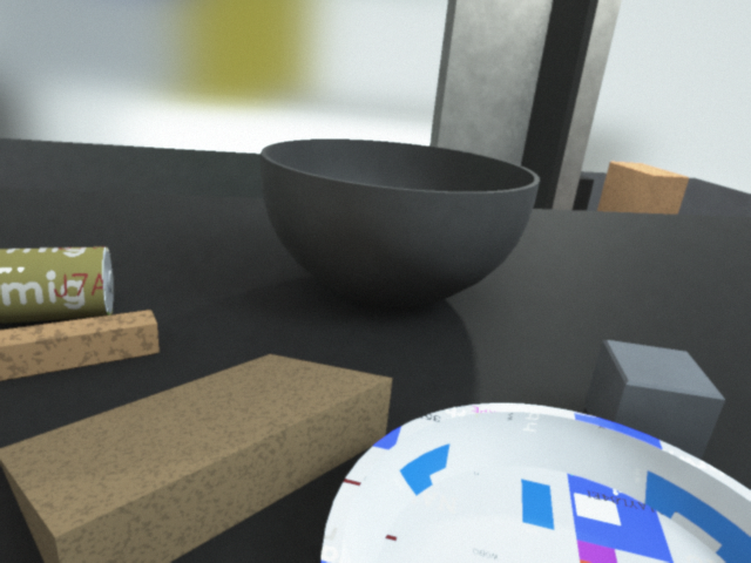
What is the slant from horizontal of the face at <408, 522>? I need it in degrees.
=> 0 deg
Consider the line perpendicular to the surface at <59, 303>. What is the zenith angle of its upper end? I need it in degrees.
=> 81 deg
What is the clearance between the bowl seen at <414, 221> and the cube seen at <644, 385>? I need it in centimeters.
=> 6.5 cm
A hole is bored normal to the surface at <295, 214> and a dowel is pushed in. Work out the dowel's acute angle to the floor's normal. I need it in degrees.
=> 83 deg
